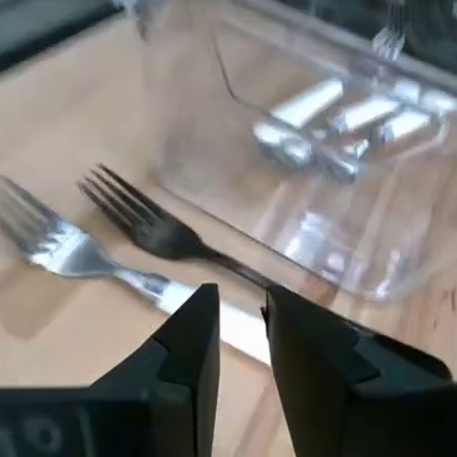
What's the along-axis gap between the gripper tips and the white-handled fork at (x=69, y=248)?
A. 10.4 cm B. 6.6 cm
B. 6.6 cm
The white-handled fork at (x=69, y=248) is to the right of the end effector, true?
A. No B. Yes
A. No
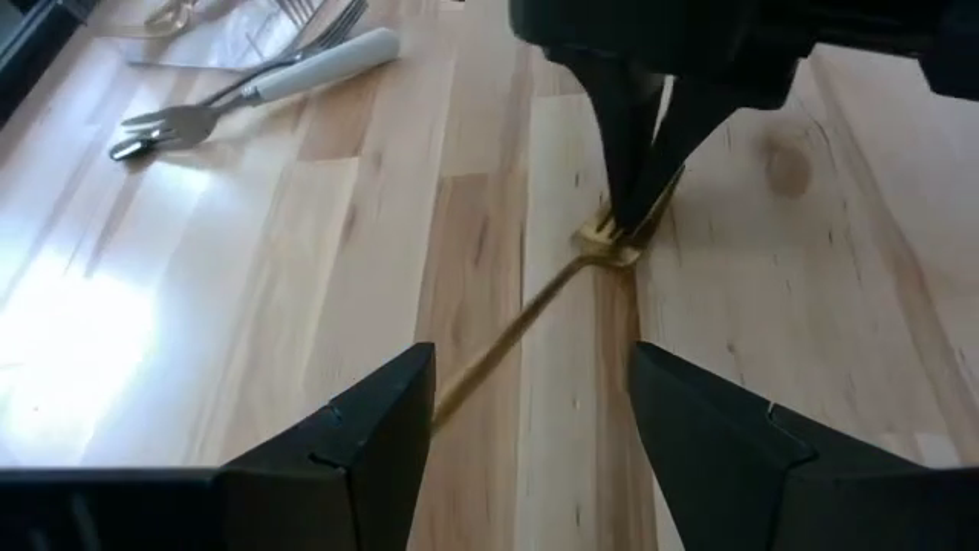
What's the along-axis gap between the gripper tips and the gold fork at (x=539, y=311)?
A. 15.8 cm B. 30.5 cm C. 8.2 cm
C. 8.2 cm
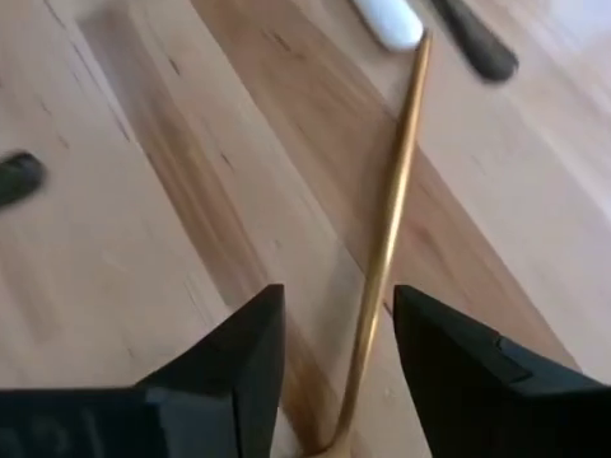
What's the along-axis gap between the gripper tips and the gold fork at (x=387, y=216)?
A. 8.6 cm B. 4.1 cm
B. 4.1 cm
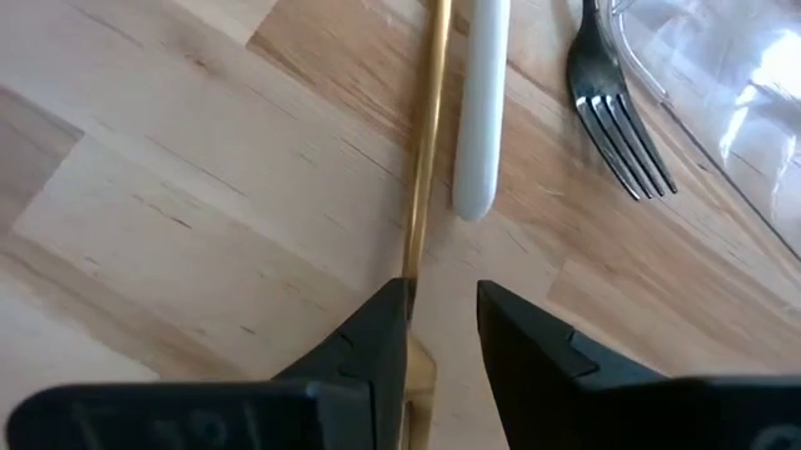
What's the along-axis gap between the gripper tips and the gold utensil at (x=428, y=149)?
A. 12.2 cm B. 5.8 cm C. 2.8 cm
C. 2.8 cm
